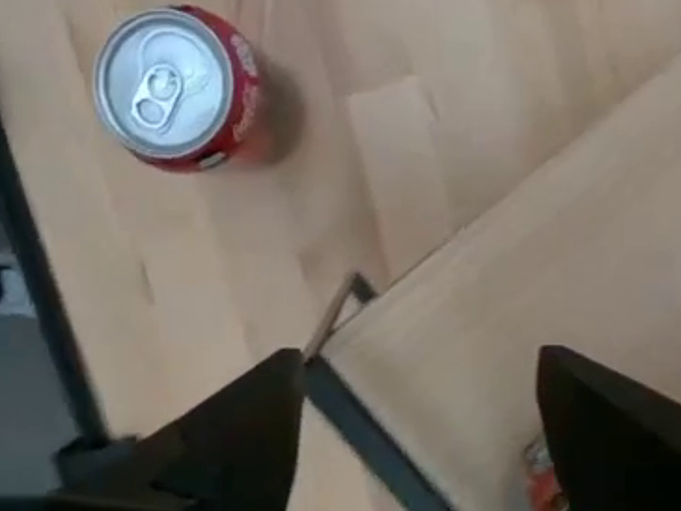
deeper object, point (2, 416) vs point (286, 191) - Point (2, 416).
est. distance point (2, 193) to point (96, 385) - 13.0 cm.
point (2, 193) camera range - 37.4 cm.
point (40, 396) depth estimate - 131.3 cm.
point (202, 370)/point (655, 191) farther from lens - Point (202, 370).
